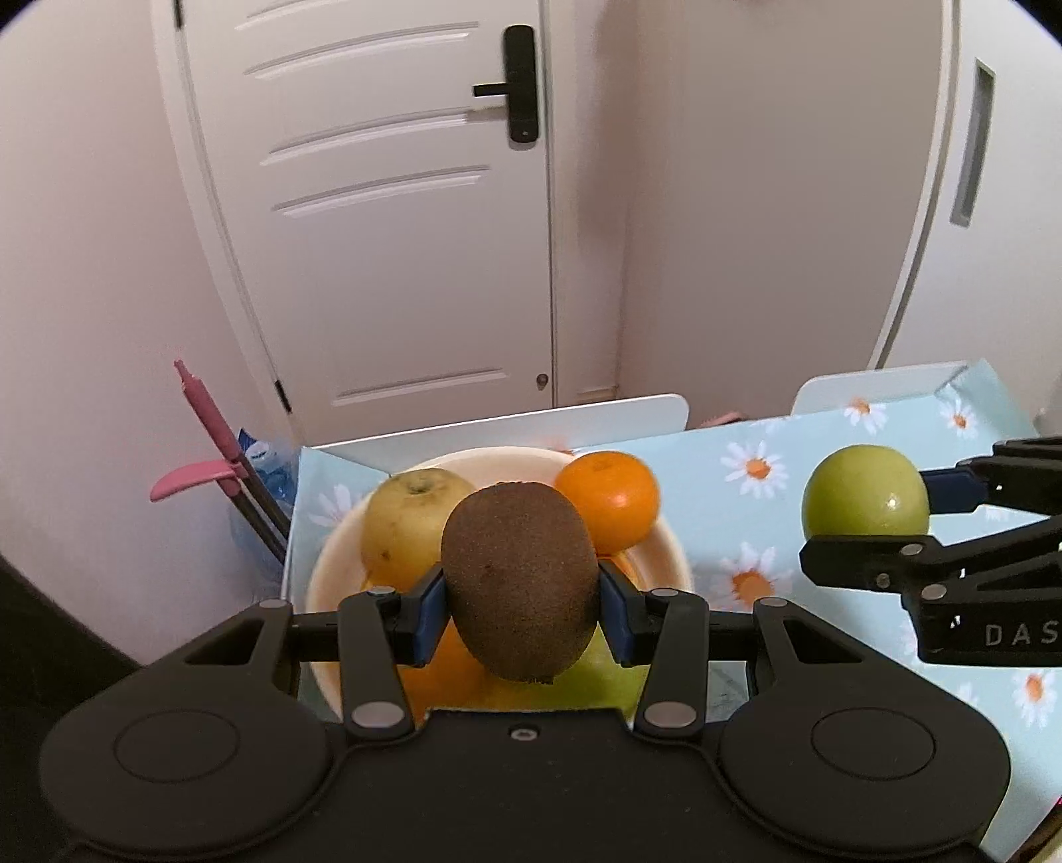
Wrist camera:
**Question:** Give your best guess for how wide the brown kiwi located at [518, 549] is. A rough figure will do.
**Answer:** 4 cm

**Question:** which one is more distant the brown kiwi located at [518, 549] or the bowl located at [654, 561]
**Answer:** the bowl

